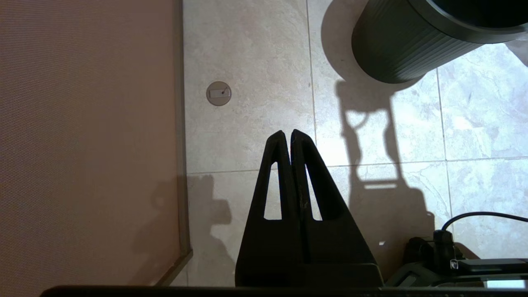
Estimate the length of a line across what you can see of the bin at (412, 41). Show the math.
Physical size ≈ 29.3 cm
Edges: (351, 41), (507, 41)
Apparent size = 507 - 351 = 156 px
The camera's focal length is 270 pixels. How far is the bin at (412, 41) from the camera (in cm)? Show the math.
Depth = focal length × physical size / apparent size = 270 × 29.3 / 156 = 50.7 cm
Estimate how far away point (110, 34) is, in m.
0.343
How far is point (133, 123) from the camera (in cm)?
39.6
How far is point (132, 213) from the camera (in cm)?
38.7
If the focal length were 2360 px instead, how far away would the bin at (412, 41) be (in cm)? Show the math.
Depth = focal length × physical size / apparent size = 2360 × 29.3 / 156 = 443.3 cm
